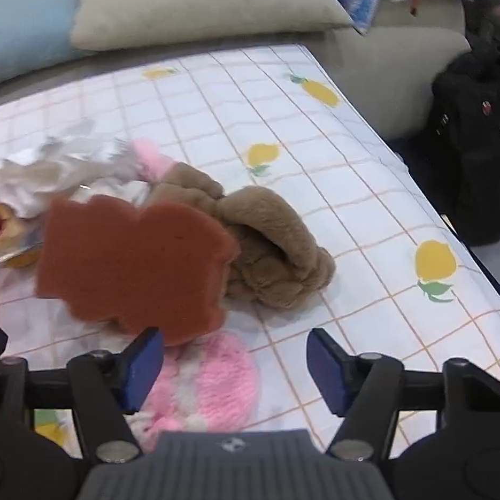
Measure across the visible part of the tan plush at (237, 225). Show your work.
True span ≈ 12.0 cm
Opposite edges: (184, 163), (302, 301)
Span in pixels = sqrt((302 - 184)^2 + (301 - 163)^2) = 182 px
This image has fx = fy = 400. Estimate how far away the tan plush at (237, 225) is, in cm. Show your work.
Distance = focal length * true span / span in pixels = 400 * 12.0 / 182 = 26.4 cm
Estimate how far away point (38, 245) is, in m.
0.284
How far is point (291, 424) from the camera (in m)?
0.223
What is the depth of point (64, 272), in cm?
22.1
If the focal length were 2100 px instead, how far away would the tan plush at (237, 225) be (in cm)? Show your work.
Distance = focal length * true span / span in pixels = 2100 * 12.0 / 182 = 138.5 cm
